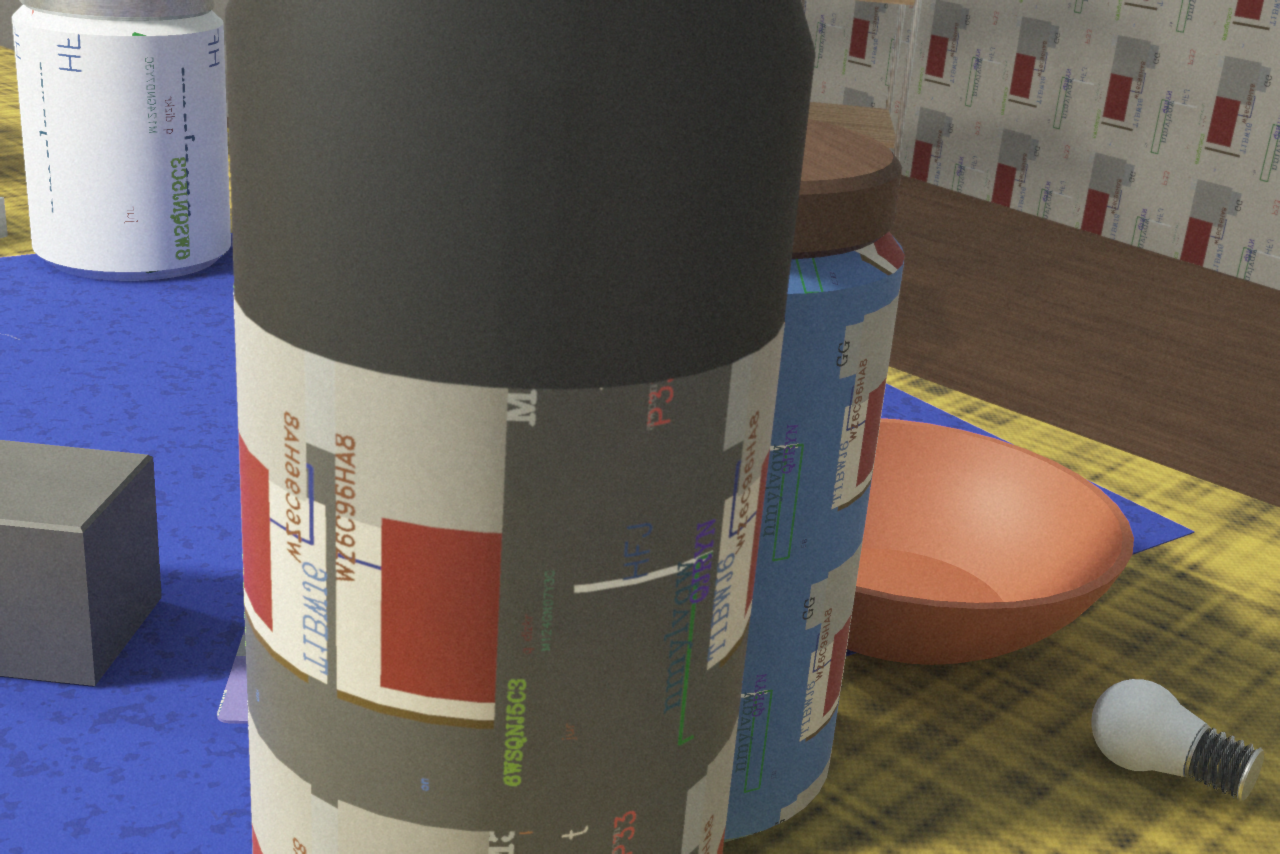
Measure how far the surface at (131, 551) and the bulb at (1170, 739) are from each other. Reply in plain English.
Straight line: 263 mm.
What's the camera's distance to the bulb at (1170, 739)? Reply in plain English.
Approximately 360 mm.
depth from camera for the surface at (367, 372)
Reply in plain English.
About 178 mm.
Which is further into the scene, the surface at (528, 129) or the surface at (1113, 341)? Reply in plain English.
The surface at (1113, 341) is the more distant one.
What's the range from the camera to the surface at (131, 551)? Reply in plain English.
About 387 mm.
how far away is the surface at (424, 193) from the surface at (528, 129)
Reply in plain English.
I'd say 14 mm.
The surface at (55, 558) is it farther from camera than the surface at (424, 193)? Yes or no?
yes
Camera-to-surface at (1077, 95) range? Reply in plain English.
It's about 3463 mm away.
